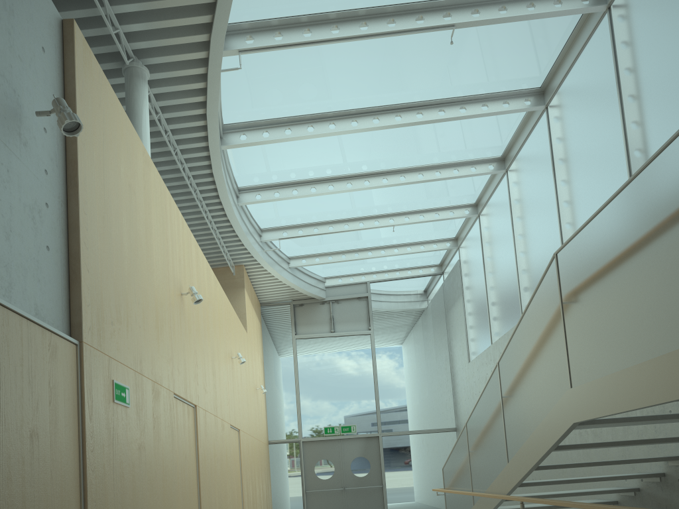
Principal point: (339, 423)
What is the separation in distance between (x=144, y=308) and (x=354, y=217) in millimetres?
7332

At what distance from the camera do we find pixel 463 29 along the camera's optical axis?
635cm

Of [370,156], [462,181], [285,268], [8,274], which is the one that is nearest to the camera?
[8,274]

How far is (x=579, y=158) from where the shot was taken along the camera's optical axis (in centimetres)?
689

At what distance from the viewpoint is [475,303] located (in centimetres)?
1177

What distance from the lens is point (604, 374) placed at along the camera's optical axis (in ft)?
11.6

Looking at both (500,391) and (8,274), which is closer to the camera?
(8,274)

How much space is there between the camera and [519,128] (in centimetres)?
854

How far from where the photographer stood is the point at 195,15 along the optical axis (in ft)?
16.5

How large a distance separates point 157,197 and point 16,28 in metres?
2.26

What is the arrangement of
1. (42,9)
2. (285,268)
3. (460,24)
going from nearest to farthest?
1. (42,9)
2. (460,24)
3. (285,268)

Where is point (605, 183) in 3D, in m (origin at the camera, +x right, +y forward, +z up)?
(2.99, 6.35, 2.70)

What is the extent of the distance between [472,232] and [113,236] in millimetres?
9218

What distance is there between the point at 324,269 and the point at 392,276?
188 centimetres

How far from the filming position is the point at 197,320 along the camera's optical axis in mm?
6560

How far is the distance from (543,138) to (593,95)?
145 cm

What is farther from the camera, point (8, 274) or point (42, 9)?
point (42, 9)

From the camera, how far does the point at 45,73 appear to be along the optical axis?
3232 mm

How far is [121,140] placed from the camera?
4.26m

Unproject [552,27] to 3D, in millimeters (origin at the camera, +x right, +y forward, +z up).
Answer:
(2468, 6522, 4582)

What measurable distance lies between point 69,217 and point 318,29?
13.4ft

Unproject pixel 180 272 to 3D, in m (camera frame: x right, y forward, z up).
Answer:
(-1.66, 5.87, 1.57)

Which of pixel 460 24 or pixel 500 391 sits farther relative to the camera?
pixel 460 24
